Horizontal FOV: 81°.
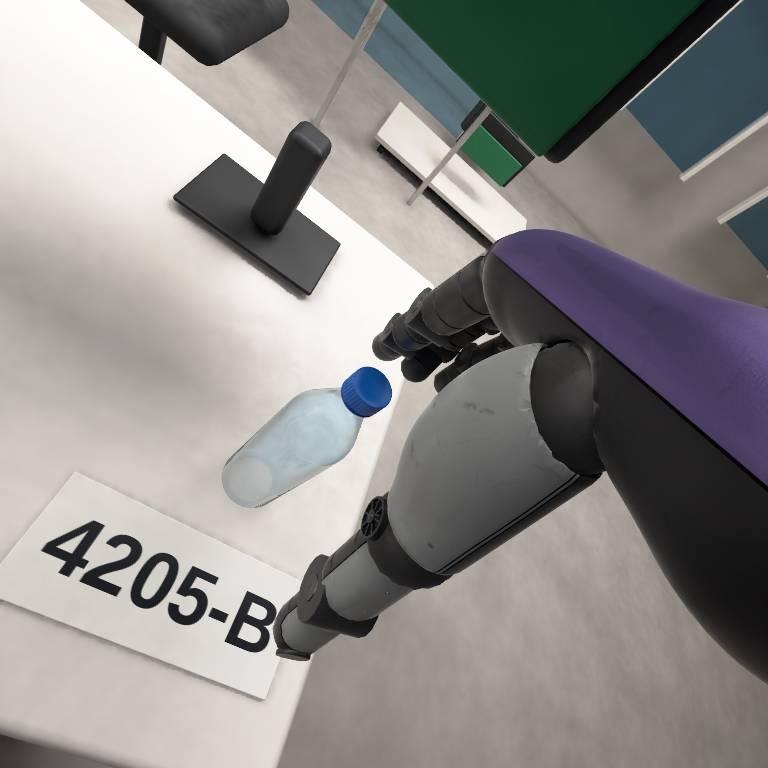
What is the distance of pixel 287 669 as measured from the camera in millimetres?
455

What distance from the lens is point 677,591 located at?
0.313ft

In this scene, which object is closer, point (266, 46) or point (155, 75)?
point (155, 75)

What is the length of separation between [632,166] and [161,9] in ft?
10.747

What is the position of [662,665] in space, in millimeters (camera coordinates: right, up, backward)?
(1206, -1219, -1951)

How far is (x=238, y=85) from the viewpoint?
196.3cm

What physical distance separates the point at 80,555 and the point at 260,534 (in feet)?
0.541

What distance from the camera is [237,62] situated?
79.75 inches

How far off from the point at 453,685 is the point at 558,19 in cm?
156.5

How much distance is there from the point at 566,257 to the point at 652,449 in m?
0.081

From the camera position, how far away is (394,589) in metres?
0.174

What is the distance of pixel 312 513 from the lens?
1.769ft

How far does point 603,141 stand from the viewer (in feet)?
10.508

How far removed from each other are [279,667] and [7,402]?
36.3 centimetres

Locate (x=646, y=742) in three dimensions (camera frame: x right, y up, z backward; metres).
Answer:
(0.996, -1.361, -1.710)

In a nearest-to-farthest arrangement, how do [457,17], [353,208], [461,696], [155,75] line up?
[457,17] < [155,75] < [461,696] < [353,208]

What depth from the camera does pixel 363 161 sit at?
2268mm

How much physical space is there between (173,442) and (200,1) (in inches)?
48.48

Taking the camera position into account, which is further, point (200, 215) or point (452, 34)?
point (200, 215)

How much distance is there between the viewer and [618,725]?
166.6cm

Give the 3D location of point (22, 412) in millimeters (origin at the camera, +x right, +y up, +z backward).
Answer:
(-336, -27, -419)

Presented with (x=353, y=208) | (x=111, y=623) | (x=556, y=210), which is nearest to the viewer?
(x=111, y=623)
